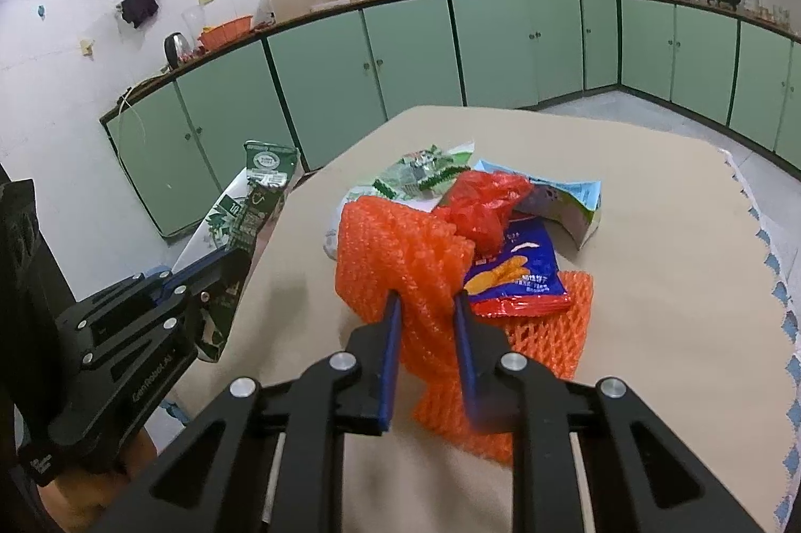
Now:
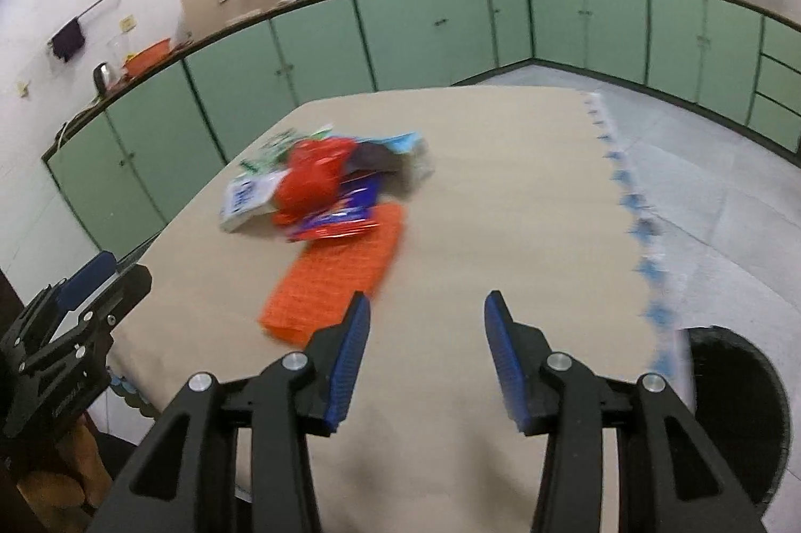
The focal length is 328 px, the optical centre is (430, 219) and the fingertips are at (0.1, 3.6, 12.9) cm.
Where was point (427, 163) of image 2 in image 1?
[597, 217]
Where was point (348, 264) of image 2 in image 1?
[543, 353]
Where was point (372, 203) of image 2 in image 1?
[556, 269]
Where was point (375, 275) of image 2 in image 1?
[572, 370]
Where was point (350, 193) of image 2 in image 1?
[518, 248]
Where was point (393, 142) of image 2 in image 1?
[572, 191]
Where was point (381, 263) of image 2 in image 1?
[577, 356]
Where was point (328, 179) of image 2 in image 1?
[499, 228]
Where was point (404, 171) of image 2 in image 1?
[582, 228]
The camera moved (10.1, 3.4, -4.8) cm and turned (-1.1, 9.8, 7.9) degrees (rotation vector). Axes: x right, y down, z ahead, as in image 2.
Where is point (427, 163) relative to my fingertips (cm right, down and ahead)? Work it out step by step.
Match in image 1: (597, 217)
Lens distortion: too large to triangulate
Depth by eye ≈ 32.7 cm
Right of the camera = (x - centre x) * depth / focal length = (427 - 430) * 32.7 / 328 = -0.3 cm
Down from the camera = (y - centre y) * depth / focal length = (163 - 219) * 32.7 / 328 = -5.6 cm
Offset = (right, down, depth) - fingertips = (-0.3, -5.6, 32.7) - (0.1, 3.6, 12.9) = (-0.4, -9.2, 19.8) cm
Would closing now pinch that exact spot? no
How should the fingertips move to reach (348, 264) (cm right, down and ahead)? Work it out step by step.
Match in image 1: (543, 353)
Lens distortion: too large to triangulate
Depth by eye ≈ 22.0 cm
Right of the camera = (x - centre x) * depth / focal length = (348 - 430) * 22.0 / 328 = -5.5 cm
Down from the camera = (y - centre y) * depth / focal length = (264 - 219) * 22.0 / 328 = 3.0 cm
Offset = (right, down, depth) - fingertips = (-5.5, 3.0, 22.0) - (0.1, 3.6, 12.9) = (-5.6, -0.6, 9.1) cm
Would closing now pinch that exact spot? no
